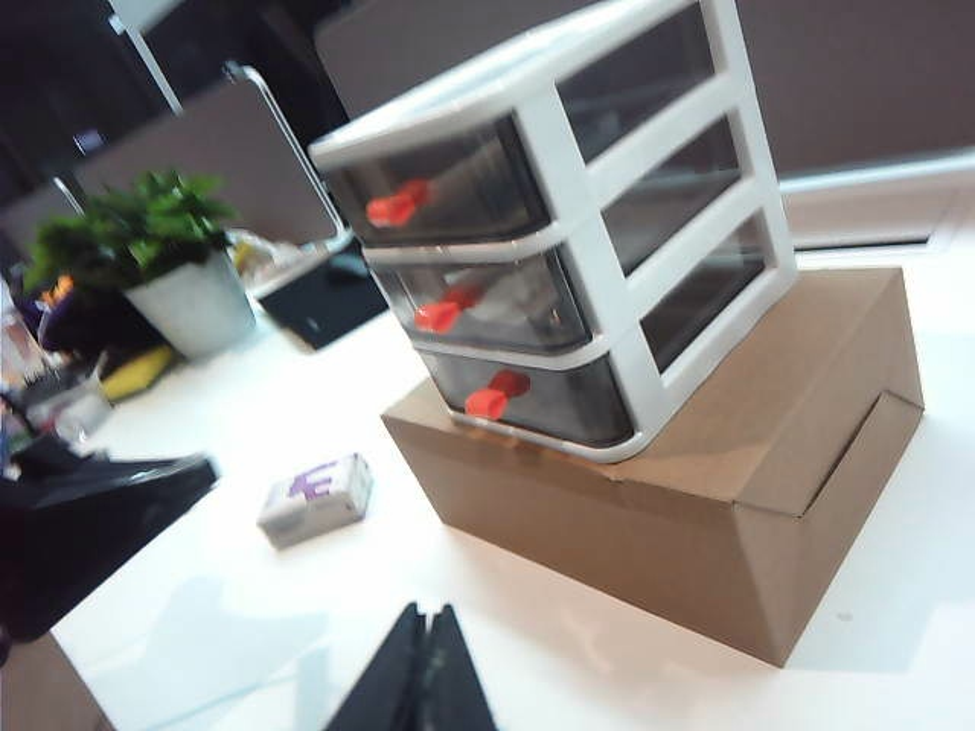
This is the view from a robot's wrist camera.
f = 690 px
Tell me the x, y and z of the pack as seen from the camera, in centimeters, with x right, y down, z forward. (-12.8, 9.8, 49.4)
Locate the potted plant in 3D relative to the camera. Output x, y, z in centimeters, where the axes are x right, y down, z forward. (-46.5, -12.5, 92.4)
